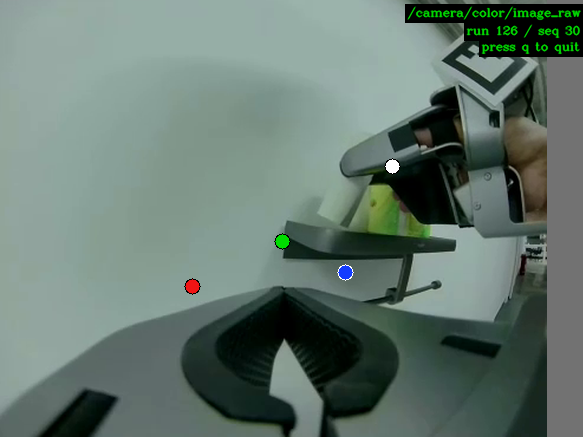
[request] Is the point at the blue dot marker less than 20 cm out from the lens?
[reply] No.
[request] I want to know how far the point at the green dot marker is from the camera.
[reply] 23.0 cm.
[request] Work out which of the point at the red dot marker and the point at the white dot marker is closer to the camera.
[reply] The point at the white dot marker.
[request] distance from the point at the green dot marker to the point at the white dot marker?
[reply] 15.3 cm.
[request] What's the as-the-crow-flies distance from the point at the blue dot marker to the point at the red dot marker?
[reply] 21.6 cm.
